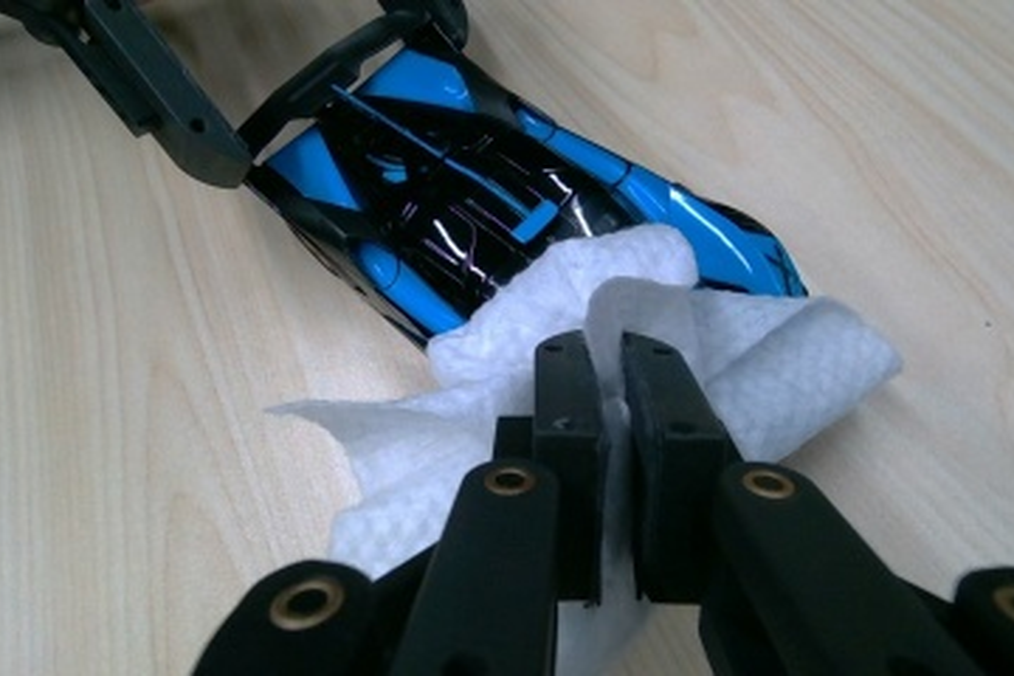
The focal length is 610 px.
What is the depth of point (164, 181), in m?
0.202
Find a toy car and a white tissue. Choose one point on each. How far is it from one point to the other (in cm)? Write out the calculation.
Toy car: pixel (429, 181), depth ≈ 14.5 cm
White tissue: pixel (787, 359), depth ≈ 10.3 cm
Offset across the image ≈ 7.9 cm
Depth offset = 14.5 - 10.3 = 4.2 cm
Distance = √(offset across the image² + depth offset²) = √(7.9² + 4.2²) = 8.9 cm
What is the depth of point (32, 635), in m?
0.138
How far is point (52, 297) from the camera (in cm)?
18.6
